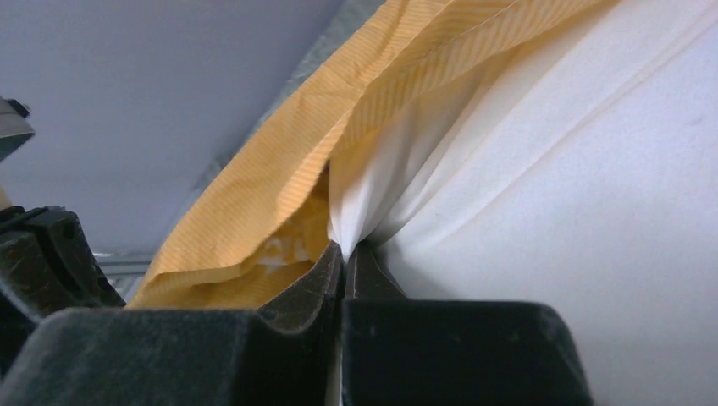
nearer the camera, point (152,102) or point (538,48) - Point (538,48).
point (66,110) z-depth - 17.2 inches.
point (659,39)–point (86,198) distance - 27.1 inches.
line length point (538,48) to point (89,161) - 23.1 inches.
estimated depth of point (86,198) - 22.0 inches.
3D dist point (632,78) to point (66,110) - 21.8 inches.
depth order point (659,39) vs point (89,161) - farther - Point (89,161).
